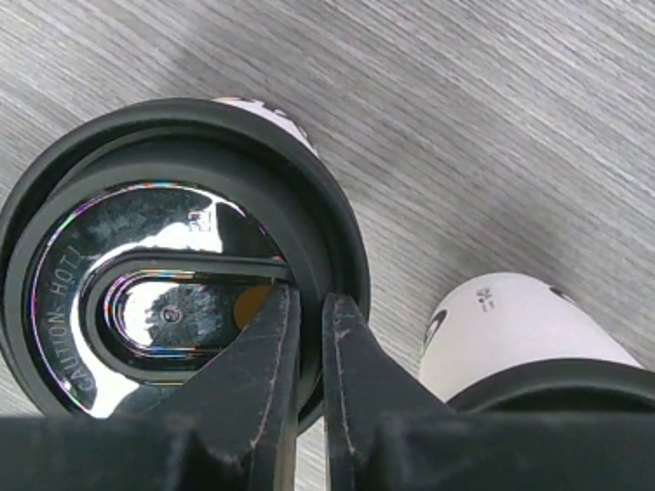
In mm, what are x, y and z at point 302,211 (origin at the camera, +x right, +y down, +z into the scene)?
(-5, -7, 147)

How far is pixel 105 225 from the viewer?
0.461 ft

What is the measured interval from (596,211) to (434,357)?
92 mm

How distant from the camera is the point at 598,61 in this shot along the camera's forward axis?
0.792ft

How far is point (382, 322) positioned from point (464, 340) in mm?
74

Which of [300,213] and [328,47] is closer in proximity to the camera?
[300,213]

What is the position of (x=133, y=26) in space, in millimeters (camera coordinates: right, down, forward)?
(-72, -82, 252)

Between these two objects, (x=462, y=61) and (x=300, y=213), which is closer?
(x=300, y=213)

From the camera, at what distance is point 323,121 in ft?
0.840

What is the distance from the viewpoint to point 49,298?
0.474 feet

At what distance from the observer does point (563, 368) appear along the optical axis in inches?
6.37

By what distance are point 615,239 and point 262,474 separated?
221 mm

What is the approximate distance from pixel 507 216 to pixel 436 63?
0.064m

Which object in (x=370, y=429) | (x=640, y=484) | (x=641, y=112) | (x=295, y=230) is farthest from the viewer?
(x=641, y=112)

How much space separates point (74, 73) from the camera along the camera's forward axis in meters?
0.259

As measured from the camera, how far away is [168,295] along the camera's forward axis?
0.144 metres

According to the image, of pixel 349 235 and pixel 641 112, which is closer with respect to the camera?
pixel 349 235

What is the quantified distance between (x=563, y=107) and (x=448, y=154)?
0.044 meters

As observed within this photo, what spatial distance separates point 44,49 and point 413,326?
180 millimetres

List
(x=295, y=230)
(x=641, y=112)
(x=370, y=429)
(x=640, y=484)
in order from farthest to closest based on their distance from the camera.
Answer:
(x=641, y=112) → (x=295, y=230) → (x=370, y=429) → (x=640, y=484)

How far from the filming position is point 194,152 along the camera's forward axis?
0.462 feet

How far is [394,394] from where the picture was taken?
8.9cm

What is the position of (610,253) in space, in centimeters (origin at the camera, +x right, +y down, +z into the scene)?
(10.9, 0.3, 26.2)
